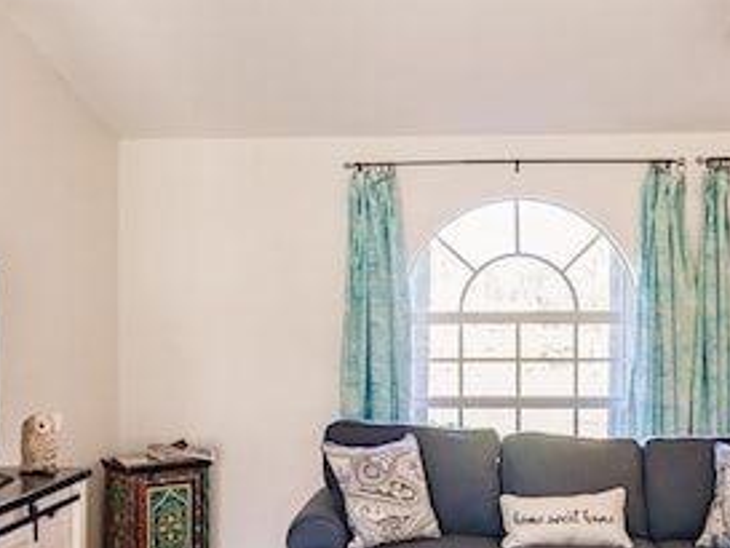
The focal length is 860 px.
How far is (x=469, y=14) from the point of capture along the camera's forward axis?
12.2 feet

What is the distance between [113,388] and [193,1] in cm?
220

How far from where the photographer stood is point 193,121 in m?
4.75

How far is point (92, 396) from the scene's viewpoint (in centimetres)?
454

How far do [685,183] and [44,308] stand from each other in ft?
10.8

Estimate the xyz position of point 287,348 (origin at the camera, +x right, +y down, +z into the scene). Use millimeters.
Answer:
(-421, 425, 4819)

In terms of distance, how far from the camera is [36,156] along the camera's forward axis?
13.3 ft

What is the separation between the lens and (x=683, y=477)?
143 inches

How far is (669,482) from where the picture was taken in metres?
3.63

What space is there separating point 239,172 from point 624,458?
2.58 metres

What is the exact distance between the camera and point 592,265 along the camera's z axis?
481 cm

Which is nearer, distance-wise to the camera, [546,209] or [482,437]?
[482,437]

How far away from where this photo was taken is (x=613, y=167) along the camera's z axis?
466 centimetres

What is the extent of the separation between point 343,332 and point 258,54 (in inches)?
59.2

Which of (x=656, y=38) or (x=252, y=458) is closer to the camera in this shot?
(x=656, y=38)

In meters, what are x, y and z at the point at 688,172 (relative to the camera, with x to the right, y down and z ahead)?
(1.76, -0.54, 4.62)

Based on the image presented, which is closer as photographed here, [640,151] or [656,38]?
[656,38]

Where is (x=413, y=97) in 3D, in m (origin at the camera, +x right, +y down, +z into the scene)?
(0.25, -0.88, 4.40)

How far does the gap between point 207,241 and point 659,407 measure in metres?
2.61

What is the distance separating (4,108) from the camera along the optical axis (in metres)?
3.79

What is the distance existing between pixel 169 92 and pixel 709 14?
8.42 feet
